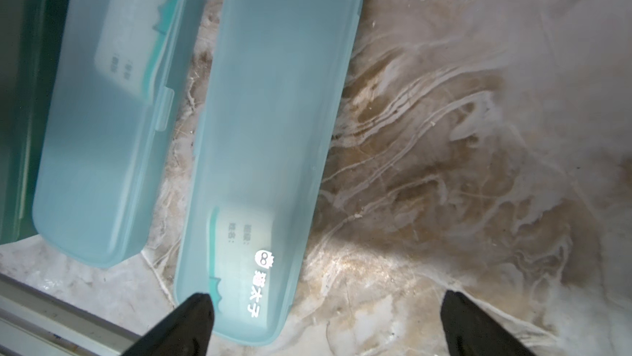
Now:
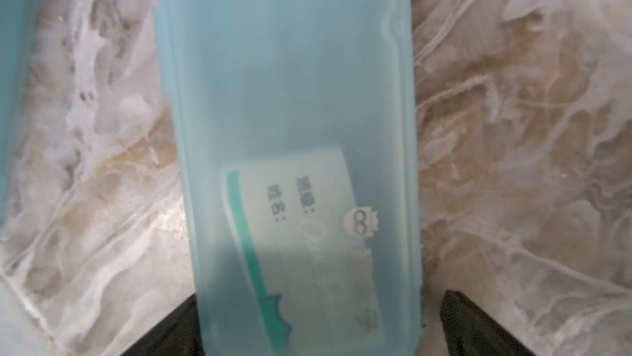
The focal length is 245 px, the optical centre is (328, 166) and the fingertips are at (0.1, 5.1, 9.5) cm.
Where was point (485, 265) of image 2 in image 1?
[436, 299]
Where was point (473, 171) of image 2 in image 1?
[428, 235]
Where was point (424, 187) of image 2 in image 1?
[394, 242]
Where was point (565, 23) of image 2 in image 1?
[494, 143]
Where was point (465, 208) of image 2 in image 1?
[422, 259]
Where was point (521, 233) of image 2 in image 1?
[462, 280]
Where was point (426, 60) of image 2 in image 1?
[396, 163]
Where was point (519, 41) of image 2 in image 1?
[461, 154]
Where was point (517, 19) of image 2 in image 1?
[459, 140]
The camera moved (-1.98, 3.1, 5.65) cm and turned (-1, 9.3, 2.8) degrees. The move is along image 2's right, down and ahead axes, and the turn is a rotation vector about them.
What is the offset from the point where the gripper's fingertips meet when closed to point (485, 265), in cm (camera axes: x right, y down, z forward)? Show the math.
Same point in image 1: (436, 299)
Lens distortion: small
Without the rotation = (436, 299) rotated by (1, -9.3, -2.8) degrees = (396, 282)
Parallax in x = 396 - 485 = -89 px
Pixels from centre = 396 - 328 = 68 px
Depth = (focal length · move right - pixels from centre · move ahead) / parallax = (245 · (-1.98) - 68 · 5.65) / (-89) = (-485.1 - 384.2) / (-89) = -869.3 / (-89) = 9.8 cm
Right of the camera ≈ 6.3 cm
Down from the camera ≈ 3.7 cm
From the fingertips = (right, down, depth) - fingertips = (6.3, 3.7, 9.8) - (0.1, 5.1, 9.5) = (6.2, -1.4, 0.3) cm
If I closed now, would that point be between the fingertips? no
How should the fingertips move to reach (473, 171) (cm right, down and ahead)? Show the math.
Same point in image 1: (428, 235)
Lens distortion: small
Without the rotation = (428, 235) rotated by (1, -9.3, -2.8) degrees = (387, 223)
Parallax in x = 387 - 473 = -86 px
Pixels from centre = 387 - 328 = 59 px
Depth = (focal length · move right - pixels from centre · move ahead) / parallax = (245 · (-1.98) - 59 · 5.65) / (-86) = (-485.1 - 333.35) / (-86) = -818.45 / (-86) = 9.5 cm
Right of the camera = (x - centre x) · depth / focal length = (473 - 328) · 9.5 / 245 = 5.6 cm
Down from the camera = (y - centre y) · depth / focal length = (171 - 166) · 9.5 / 245 = 0.2 cm
From the fingertips = (right, down, depth) - fingertips = (5.6, 0.2, 9.5) - (0.1, 5.1, 9.5) = (5.5, -4.9, 0.0) cm
If I closed now, would that point be between the fingertips? no
